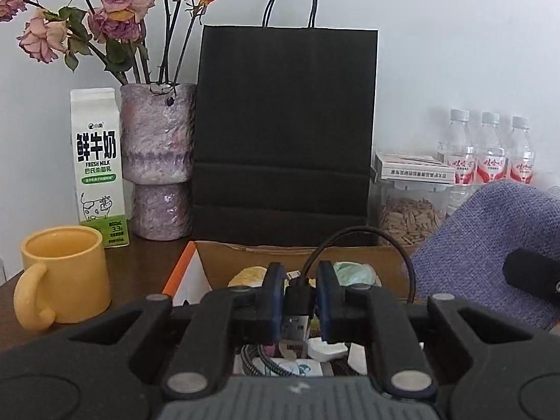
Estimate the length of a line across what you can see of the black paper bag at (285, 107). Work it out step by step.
Physical size: about 24.8 cm
Endpoints: (197, 102), (373, 113)
Size in pixels = sqrt((373 - 197)^2 + (113 - 102)^2) = 176 px
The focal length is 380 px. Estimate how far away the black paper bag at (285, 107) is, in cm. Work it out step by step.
Distance from the camera = focal length * physical size / size in pixels = 380 * 24.8 / 176 = 53.5 cm
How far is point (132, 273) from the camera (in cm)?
45.4
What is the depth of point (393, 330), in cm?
7.8
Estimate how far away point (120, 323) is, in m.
0.079
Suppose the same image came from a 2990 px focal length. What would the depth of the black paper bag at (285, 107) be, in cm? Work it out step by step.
Distance from the camera = focal length * physical size / size in pixels = 2990 * 24.8 / 176 = 421.3 cm
